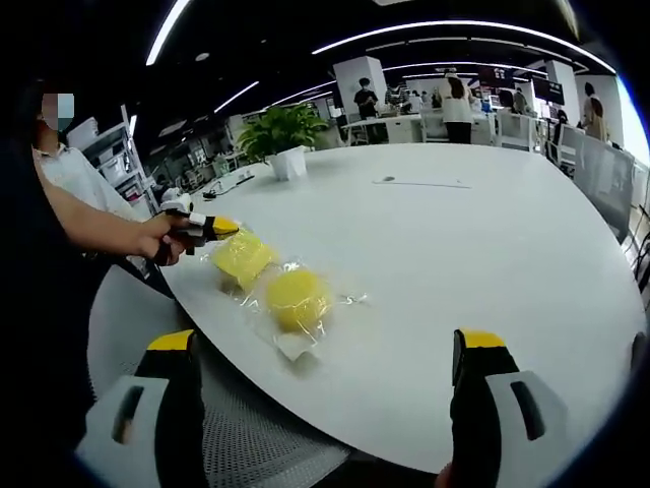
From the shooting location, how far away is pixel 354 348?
21.5cm

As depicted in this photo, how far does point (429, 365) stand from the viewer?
0.171 metres

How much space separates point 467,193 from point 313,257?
397 mm

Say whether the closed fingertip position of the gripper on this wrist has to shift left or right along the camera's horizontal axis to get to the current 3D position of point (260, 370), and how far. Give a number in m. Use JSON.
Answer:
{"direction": "left", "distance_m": 0.089}

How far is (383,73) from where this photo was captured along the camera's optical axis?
16.669ft

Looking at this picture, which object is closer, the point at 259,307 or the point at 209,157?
the point at 259,307

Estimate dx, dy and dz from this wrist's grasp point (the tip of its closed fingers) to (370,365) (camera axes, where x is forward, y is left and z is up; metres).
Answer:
(0.065, -0.034, -0.075)

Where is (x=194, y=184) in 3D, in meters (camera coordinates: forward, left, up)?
(5.171, 3.786, 1.593)

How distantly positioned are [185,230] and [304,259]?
9.42 inches

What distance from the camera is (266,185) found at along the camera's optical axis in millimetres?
911

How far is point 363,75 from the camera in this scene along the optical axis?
14.208 ft

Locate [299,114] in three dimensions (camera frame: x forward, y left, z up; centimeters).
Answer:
(75.1, 10.9, 50.5)

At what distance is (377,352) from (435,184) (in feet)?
1.549

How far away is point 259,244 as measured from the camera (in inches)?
14.66

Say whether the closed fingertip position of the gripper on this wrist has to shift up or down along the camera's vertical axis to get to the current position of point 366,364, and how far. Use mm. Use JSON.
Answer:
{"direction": "down", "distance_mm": 75}

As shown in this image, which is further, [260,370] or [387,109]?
[387,109]

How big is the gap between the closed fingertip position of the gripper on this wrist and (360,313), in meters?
0.136

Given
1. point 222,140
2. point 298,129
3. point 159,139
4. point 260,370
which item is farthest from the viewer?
point 222,140

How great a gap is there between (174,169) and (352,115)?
5.176m

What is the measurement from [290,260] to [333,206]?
209 millimetres

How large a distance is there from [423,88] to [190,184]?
766.9 centimetres

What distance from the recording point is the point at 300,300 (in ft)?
0.803

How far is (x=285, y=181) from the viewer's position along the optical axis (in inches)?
34.55

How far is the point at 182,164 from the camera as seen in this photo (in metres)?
4.765

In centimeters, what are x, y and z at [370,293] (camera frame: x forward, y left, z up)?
(27.8, -5.9, -7.2)

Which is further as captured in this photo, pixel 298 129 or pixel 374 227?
pixel 298 129

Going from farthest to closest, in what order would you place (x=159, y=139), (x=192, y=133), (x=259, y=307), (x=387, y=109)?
1. (x=192, y=133)
2. (x=159, y=139)
3. (x=387, y=109)
4. (x=259, y=307)
